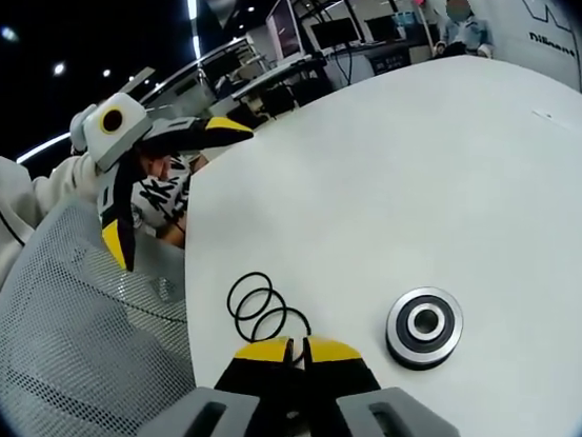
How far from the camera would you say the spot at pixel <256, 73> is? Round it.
349 centimeters
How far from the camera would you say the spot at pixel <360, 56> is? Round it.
150 centimeters
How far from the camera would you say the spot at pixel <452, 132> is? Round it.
21 centimeters
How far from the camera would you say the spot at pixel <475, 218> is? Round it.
13 centimeters
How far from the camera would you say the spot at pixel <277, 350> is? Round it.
8 centimeters
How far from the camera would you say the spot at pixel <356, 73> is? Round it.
170 centimeters
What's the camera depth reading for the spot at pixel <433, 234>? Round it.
14 centimeters
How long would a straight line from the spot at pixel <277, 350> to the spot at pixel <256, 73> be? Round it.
444 centimeters
